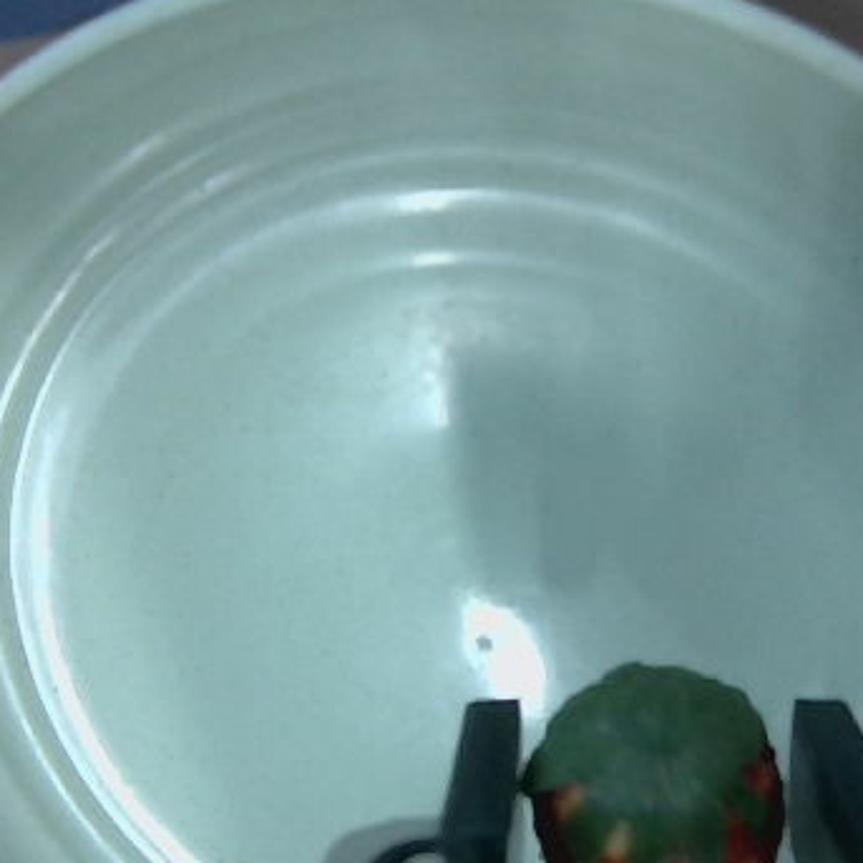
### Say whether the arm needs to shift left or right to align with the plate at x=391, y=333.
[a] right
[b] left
[b] left

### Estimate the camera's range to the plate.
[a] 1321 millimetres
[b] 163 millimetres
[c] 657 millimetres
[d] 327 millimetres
[b] 163 millimetres

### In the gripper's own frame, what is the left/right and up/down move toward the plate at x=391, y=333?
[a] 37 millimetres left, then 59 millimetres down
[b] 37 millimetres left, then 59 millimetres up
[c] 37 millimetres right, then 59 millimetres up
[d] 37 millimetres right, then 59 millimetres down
[b] 37 millimetres left, then 59 millimetres up

